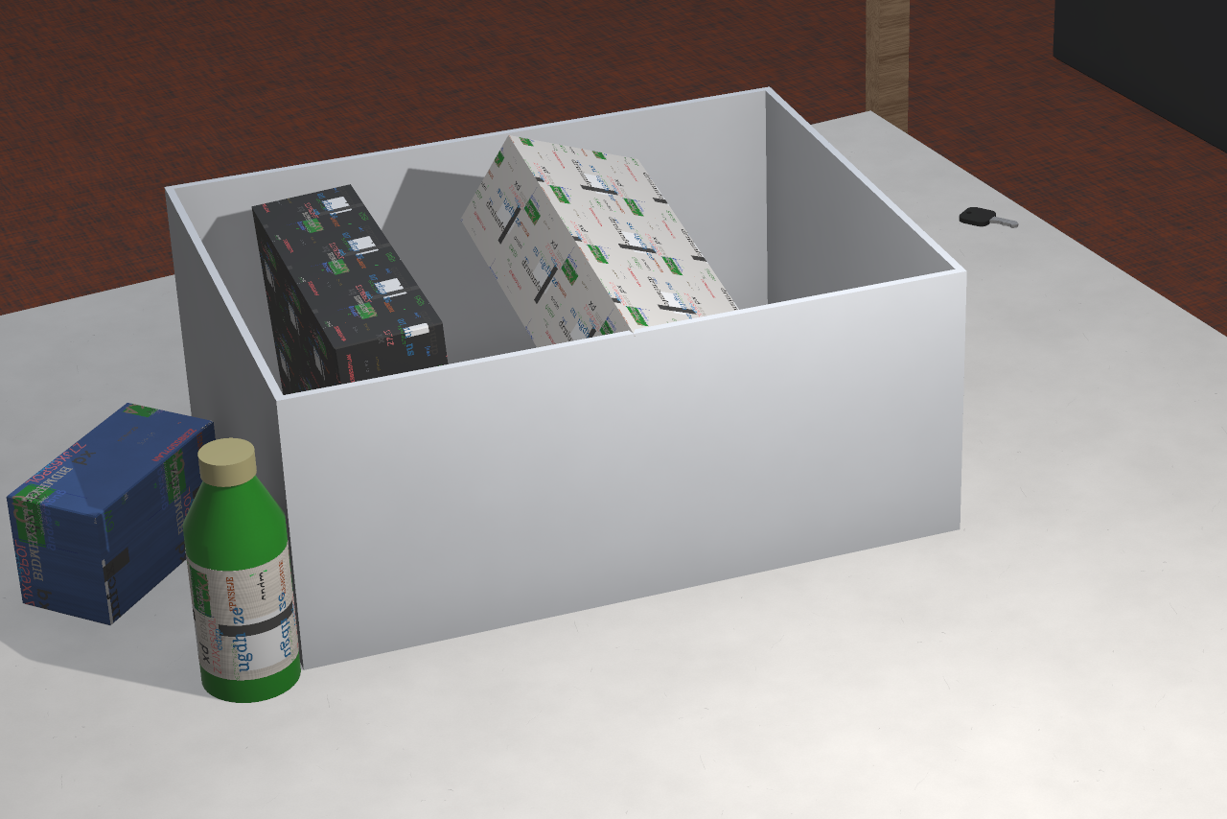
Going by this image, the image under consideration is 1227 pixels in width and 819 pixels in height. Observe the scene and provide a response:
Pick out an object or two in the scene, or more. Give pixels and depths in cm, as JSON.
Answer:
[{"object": "bottle", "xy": [240, 579], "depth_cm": 154.5}]

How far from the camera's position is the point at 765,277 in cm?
194.6

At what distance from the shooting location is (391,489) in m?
1.576

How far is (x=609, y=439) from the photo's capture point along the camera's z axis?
5.275ft

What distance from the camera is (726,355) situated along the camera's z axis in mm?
1608

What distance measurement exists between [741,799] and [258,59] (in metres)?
2.995

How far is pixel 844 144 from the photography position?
2.227 meters

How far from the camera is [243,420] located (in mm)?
1648

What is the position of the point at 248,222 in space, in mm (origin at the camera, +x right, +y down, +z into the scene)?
(-227, -116, 1803)

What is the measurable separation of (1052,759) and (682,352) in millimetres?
300

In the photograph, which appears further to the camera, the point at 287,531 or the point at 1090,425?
the point at 1090,425

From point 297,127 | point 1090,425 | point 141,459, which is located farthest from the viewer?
point 297,127

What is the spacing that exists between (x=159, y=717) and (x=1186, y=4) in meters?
2.641

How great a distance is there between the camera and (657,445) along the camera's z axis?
63.78 inches

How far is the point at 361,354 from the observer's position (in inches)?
62.85

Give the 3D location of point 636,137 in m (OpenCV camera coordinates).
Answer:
(0.015, -0.175, 1.866)

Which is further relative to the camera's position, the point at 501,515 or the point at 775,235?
the point at 775,235

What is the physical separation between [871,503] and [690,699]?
0.623ft
